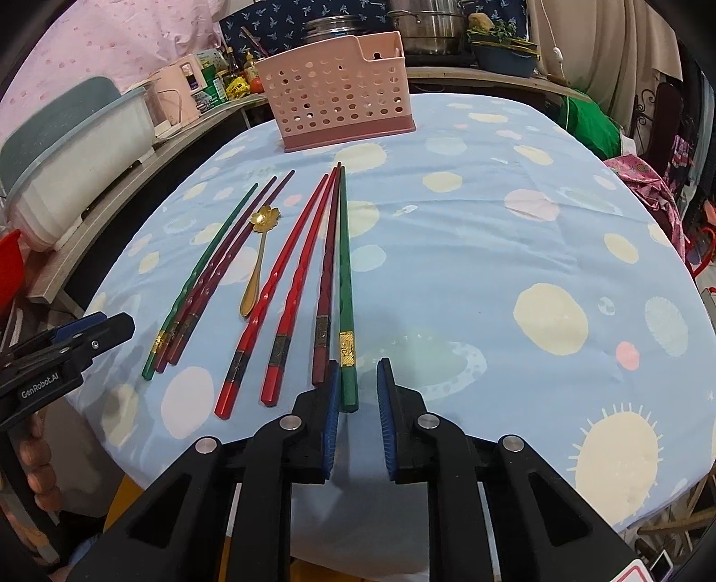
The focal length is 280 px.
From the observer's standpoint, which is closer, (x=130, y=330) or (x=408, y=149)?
(x=130, y=330)

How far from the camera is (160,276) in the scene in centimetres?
22.2

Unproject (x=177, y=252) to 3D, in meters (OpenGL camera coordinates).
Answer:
(-0.189, 0.051, -0.241)

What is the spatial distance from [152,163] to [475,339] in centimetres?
55.9

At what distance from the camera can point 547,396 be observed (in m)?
0.102

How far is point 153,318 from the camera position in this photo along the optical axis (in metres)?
0.188

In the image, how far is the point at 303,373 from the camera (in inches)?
5.35

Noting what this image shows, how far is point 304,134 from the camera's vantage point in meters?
0.319

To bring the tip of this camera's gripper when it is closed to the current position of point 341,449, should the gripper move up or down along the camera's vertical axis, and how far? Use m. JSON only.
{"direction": "down", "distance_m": 0.028}

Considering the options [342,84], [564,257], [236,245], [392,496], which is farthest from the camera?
[342,84]

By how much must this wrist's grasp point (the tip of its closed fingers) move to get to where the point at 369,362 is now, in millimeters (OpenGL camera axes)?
(3, 6, -4)

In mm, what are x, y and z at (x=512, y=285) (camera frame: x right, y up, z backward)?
(87, 9, -142)

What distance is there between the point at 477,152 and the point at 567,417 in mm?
257

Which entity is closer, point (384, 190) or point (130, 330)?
point (130, 330)

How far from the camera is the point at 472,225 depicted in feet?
0.581

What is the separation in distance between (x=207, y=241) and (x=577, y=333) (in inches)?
11.86

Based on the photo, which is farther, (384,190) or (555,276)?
(384,190)

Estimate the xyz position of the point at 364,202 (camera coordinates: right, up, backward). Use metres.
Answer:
(0.003, 0.080, -0.217)

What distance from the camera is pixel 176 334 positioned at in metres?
0.168

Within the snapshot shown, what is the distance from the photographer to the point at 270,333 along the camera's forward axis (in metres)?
0.155

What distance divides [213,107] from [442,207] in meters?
1.002

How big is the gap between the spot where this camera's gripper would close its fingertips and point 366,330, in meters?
0.027

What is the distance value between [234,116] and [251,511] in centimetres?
91.8

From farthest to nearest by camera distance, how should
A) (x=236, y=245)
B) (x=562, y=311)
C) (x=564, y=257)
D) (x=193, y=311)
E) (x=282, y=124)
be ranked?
(x=282, y=124), (x=236, y=245), (x=193, y=311), (x=564, y=257), (x=562, y=311)

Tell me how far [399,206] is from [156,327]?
21.9 cm

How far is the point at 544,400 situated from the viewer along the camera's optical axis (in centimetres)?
10.1

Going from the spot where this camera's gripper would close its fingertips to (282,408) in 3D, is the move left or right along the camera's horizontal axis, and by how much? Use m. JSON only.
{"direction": "left", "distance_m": 0.039}
